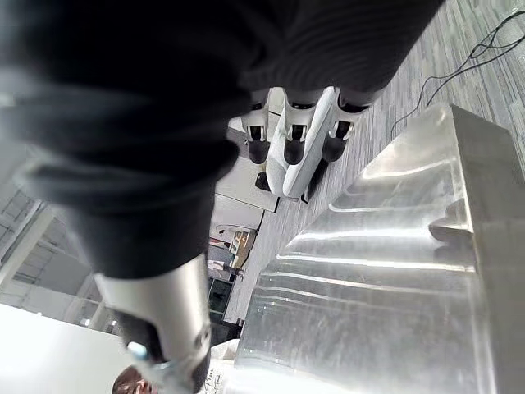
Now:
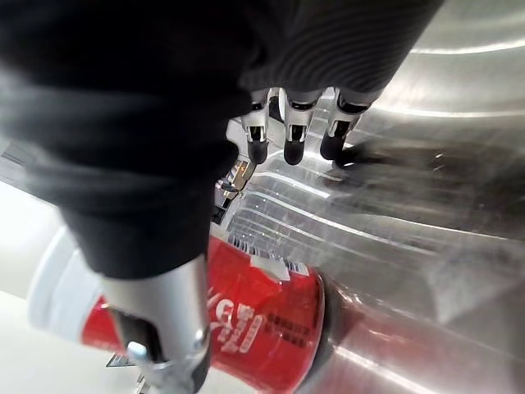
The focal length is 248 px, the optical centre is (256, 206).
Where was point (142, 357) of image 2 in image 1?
on the gripper
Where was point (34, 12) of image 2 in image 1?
on the gripper
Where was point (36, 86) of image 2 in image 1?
on the gripper
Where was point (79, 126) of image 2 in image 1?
on the gripper
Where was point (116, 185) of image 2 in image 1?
on the gripper
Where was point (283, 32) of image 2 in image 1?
on the gripper
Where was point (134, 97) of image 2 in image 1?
on the gripper
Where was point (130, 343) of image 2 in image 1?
on the gripper
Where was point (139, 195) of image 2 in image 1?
on the gripper
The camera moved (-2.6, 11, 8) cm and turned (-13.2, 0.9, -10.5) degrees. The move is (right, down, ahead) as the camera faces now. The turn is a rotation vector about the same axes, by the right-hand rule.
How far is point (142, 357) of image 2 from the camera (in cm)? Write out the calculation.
In image 1: it moves with the camera, so can't triangulate
Estimated depth ≈ 7.2 cm
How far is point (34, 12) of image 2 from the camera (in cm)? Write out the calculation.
In image 1: it moves with the camera, so can't triangulate
Estimated depth ≈ 3.6 cm
